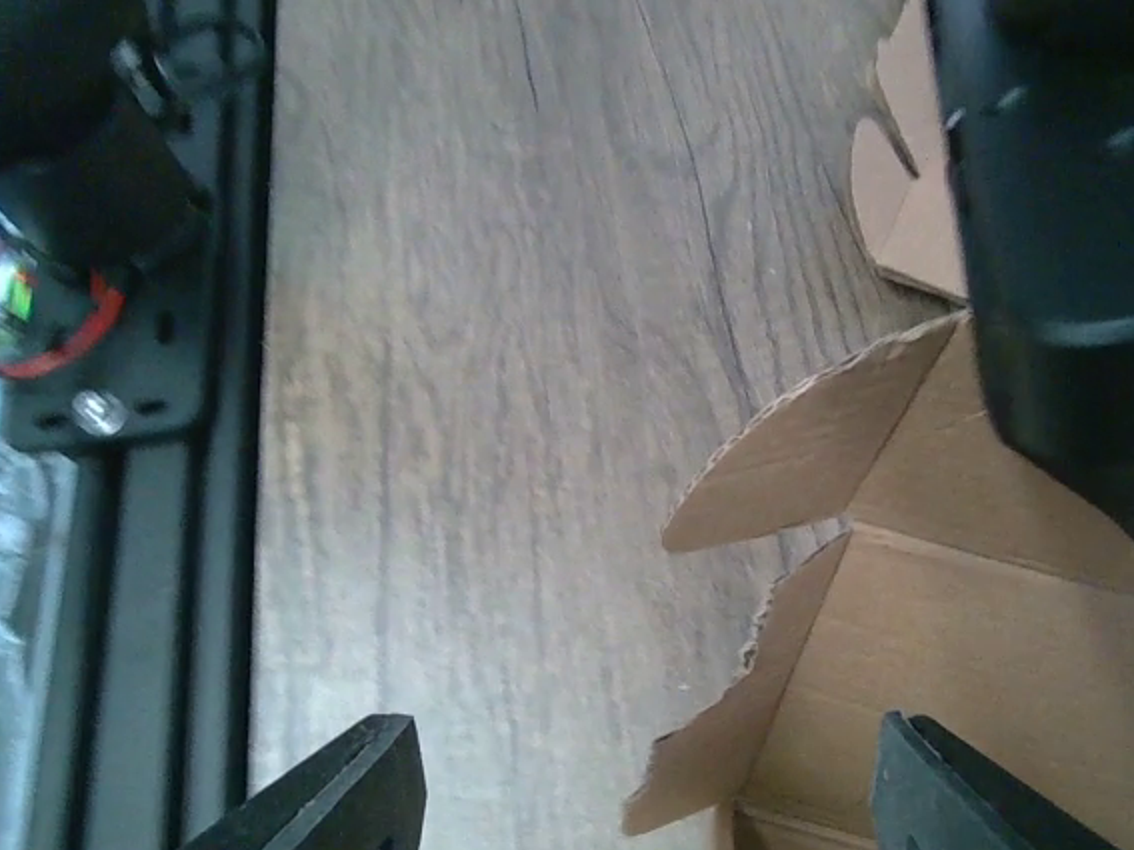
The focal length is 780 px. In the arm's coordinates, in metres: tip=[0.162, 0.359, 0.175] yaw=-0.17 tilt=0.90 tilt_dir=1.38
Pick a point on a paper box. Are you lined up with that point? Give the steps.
Paper box: at (983, 601)
Spot straight below the gripper: (626, 825)
Error right in the image ≈ 0.072 m
Error up in the image ≈ 0.039 m
Image right, in the arm's axes = (cos(yaw), sin(yaw)) = (cos(-0.17), sin(-0.17)) = (0.986, -0.169)
Image up, in the arm's axes = (-sin(yaw), cos(yaw)) = (0.169, 0.986)
Move = error right * image right + error up * image up = 0.072 * (0.986, -0.169) + 0.039 * (0.169, 0.986) = (0.078, 0.026) m
Target = tip + move = (0.162, 0.359) + (0.078, 0.026) = (0.240, 0.385) m
Distance to move = sqrt(0.078^2 + 0.026^2) = 0.082 m
Lined up (within 0.02 m)? 0.082 >= 0.02, so no
